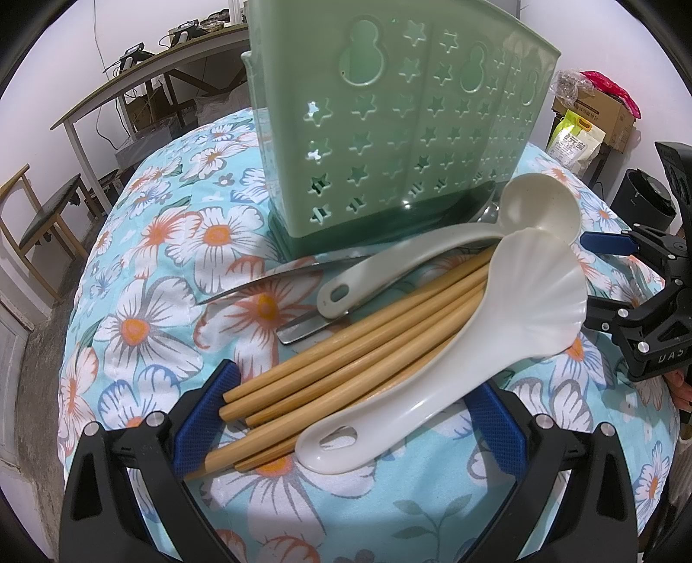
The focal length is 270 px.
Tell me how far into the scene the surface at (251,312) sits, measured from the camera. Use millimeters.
Approximately 119 mm.

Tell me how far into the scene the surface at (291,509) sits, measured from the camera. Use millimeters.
Approximately 70 mm.

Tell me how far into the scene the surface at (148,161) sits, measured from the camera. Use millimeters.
Approximately 290 mm.

